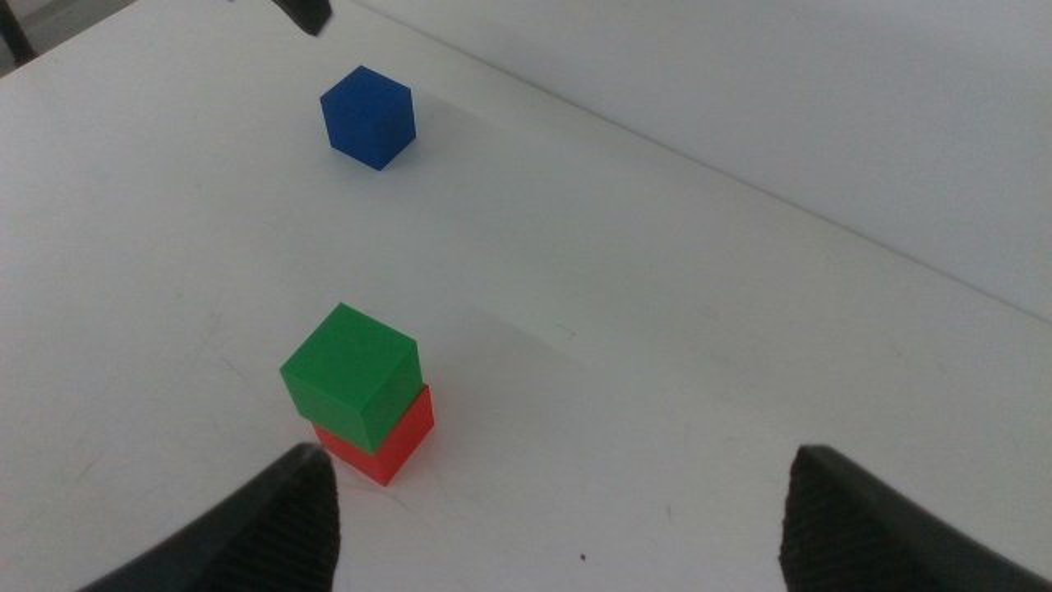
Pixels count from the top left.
Work out how far the blue cube located at (369, 117) is from the green cube located at (349, 377). In centimeters, please. Number only. -> 25.8
From the camera's point of view, is the red cube located at (396, 453) or the blue cube located at (369, 117) farther away? -> blue cube
I'm curious how wide the blue cube located at (369, 117) is. In centimeters, please. Number only. -> 7.8
